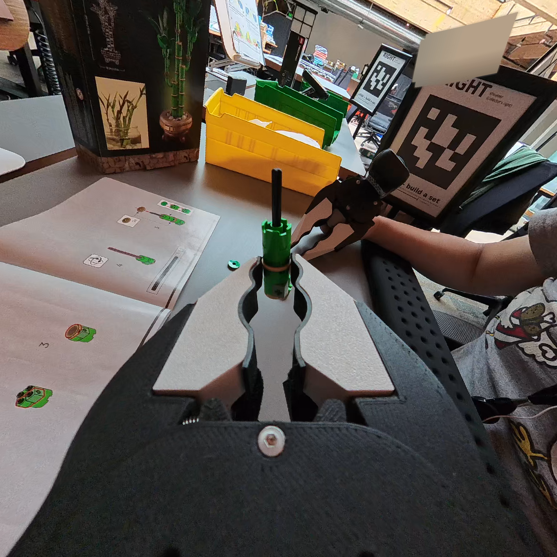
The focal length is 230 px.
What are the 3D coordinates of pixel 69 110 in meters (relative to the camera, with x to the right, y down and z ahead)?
(-0.283, -0.228, 0.317)

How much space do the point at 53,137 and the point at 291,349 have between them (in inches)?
19.42

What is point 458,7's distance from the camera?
4766 millimetres

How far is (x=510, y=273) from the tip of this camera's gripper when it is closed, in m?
0.430

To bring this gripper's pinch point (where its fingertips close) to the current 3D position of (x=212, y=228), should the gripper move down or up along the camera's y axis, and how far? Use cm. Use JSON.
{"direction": "up", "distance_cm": 6.0}

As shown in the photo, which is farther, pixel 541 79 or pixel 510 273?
pixel 541 79

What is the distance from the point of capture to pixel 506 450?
0.855 feet

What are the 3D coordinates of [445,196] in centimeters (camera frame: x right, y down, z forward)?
(41.6, -20.5, 58.4)

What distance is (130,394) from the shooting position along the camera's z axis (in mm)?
63

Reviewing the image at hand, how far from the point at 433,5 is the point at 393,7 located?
0.788 meters

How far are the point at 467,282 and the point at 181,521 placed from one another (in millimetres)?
532

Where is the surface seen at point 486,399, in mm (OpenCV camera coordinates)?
(251, 147, 283)

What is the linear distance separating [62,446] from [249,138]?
1.629ft

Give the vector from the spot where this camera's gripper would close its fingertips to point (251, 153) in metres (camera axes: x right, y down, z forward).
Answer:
(-0.054, -0.242, 0.325)

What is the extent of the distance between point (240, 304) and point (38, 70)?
3.313 m

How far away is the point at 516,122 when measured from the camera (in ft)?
1.504

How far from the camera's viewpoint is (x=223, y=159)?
0.488m

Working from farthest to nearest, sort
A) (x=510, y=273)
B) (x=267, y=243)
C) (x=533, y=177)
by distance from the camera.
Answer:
1. (x=533, y=177)
2. (x=510, y=273)
3. (x=267, y=243)

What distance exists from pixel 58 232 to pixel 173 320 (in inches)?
10.46

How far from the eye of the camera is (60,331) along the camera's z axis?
0.184 m

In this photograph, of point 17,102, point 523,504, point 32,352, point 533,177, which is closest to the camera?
point 32,352

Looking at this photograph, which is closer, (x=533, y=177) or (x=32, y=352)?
(x=32, y=352)

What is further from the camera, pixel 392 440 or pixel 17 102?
pixel 17 102

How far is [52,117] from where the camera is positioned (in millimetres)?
414

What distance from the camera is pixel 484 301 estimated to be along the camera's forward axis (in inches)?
67.09

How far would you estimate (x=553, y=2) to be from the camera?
12.929 feet

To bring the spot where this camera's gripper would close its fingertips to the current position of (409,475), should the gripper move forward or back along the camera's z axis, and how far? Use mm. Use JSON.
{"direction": "back", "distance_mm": 108}
